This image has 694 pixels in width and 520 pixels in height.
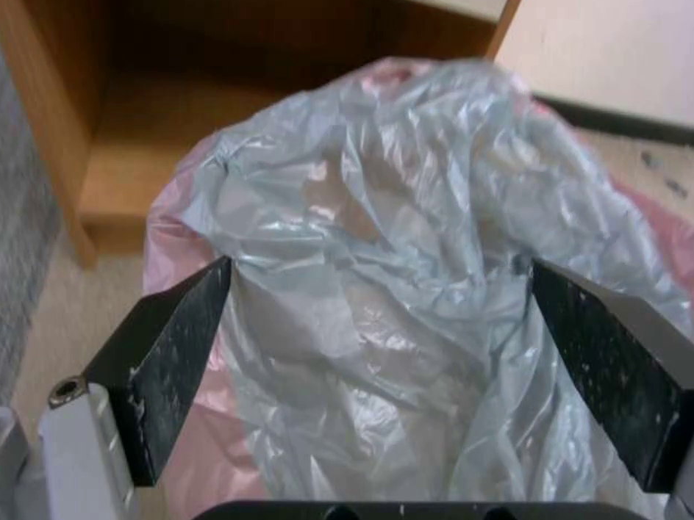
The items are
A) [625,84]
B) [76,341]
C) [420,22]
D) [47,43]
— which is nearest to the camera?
[47,43]

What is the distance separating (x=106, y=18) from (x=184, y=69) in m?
0.094

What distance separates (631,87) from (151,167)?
3.580 feet

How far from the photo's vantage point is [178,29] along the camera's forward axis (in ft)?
1.739

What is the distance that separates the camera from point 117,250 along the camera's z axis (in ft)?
1.303

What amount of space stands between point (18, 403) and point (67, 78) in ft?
0.733

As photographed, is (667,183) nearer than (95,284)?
No

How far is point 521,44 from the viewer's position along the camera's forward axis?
76.1cm

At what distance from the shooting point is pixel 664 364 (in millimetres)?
73

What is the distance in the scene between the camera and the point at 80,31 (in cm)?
35.1

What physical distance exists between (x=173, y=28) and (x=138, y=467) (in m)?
0.580

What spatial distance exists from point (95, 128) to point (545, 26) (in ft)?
2.677

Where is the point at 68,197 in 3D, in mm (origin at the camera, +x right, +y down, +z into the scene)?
(-259, -43, 330)

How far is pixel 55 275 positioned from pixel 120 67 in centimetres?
21.4

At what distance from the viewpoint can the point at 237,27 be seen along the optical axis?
0.551m

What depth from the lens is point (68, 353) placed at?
34.6 cm

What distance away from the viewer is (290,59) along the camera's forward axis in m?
0.574

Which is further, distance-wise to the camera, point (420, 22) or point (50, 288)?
point (420, 22)

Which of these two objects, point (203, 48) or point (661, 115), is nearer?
point (203, 48)

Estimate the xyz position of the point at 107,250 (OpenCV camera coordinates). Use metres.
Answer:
(-0.264, -0.008, 0.394)

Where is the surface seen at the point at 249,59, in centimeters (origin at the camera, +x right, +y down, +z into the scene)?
(-14.8, -22.8, 54.5)

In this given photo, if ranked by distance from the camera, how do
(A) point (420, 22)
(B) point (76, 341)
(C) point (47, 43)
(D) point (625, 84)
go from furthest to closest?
(D) point (625, 84) → (A) point (420, 22) → (B) point (76, 341) → (C) point (47, 43)

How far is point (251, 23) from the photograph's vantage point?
553 millimetres
